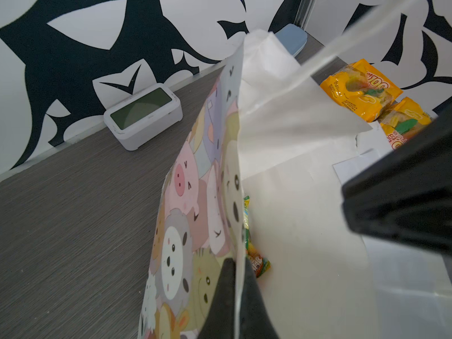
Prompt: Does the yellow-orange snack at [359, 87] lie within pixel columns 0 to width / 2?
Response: no

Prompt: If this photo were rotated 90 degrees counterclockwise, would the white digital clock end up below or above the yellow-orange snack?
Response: below

